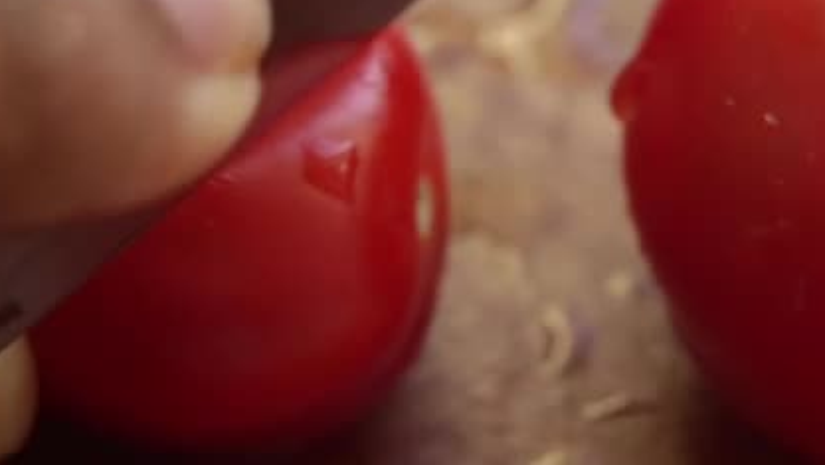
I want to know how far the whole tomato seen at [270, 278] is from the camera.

about 29.4 cm

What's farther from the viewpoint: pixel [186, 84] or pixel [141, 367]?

pixel [141, 367]

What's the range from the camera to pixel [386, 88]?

about 30.4 cm

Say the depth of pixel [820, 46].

about 29.2 cm

